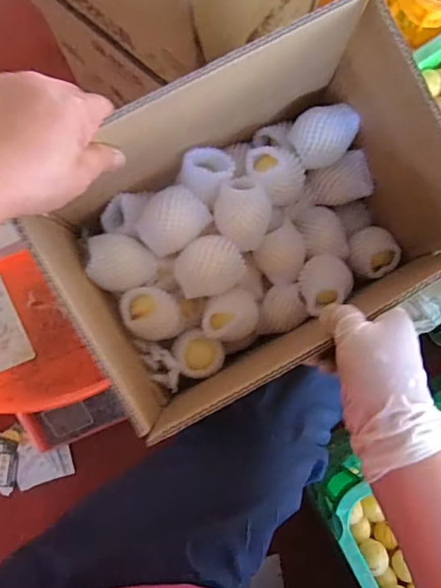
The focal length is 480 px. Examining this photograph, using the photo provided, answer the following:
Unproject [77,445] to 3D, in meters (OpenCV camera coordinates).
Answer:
(-0.222, 0.239, 0.760)

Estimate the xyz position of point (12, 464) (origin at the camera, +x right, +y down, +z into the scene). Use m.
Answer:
(-0.312, 0.260, 0.739)

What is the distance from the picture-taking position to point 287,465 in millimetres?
413

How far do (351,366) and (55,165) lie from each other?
0.731 ft

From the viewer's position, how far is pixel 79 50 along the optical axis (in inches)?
27.13

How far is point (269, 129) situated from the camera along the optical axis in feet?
1.629

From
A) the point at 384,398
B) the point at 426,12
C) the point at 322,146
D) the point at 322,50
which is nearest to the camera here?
the point at 384,398

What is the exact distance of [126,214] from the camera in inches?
18.20

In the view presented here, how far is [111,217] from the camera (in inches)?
18.65

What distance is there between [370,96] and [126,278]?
0.270 meters

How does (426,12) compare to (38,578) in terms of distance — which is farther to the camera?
(426,12)

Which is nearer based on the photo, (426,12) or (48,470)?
(426,12)

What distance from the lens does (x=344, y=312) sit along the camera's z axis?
0.333m

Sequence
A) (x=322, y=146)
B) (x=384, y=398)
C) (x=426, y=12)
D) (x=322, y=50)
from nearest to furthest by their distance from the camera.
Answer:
(x=384, y=398) → (x=322, y=50) → (x=322, y=146) → (x=426, y=12)

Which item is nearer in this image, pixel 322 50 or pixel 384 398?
pixel 384 398

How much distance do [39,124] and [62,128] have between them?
0.043 feet

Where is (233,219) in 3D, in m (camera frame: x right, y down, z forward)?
(0.013, -0.066, 0.449)

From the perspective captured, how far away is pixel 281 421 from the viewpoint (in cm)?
41.6

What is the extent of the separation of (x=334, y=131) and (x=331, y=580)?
0.665 metres

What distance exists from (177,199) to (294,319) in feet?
0.539

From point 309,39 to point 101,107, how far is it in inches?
6.46

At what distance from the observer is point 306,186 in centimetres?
50.5

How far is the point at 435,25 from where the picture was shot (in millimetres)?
596
